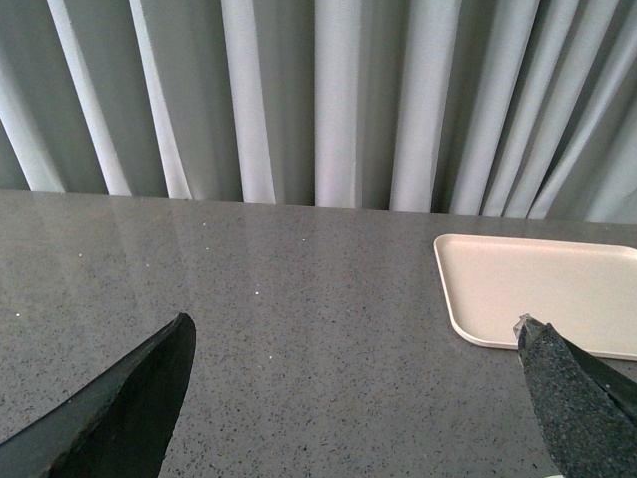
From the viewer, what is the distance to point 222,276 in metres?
0.514

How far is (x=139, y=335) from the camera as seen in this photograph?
1.382 feet

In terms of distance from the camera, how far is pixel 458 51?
56.7 centimetres

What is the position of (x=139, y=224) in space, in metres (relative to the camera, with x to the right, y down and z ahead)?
(-0.287, -0.023, 0.637)

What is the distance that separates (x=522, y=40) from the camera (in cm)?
51.1

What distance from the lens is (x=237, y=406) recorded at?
347mm

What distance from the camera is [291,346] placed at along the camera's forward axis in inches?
16.14

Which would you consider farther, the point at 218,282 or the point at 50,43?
the point at 50,43

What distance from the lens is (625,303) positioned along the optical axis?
0.477m

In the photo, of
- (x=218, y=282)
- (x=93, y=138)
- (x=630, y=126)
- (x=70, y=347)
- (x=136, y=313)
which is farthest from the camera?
(x=93, y=138)

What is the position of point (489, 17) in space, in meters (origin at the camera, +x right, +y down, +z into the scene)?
(0.228, -0.295, 0.532)

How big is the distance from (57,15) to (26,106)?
0.580ft

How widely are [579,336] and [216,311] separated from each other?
400mm

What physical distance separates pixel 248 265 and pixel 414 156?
31.5cm

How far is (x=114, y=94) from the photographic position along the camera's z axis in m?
0.634

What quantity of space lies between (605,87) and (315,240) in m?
0.448

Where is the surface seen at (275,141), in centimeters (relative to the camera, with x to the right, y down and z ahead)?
(-7.0, -15.8, 64.9)

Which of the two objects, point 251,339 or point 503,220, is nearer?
point 251,339

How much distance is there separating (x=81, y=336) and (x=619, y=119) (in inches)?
30.19

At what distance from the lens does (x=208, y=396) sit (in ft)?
1.166

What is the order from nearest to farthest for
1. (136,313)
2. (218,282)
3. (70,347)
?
(70,347), (136,313), (218,282)

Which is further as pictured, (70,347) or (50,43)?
(50,43)

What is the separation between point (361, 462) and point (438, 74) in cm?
49.9
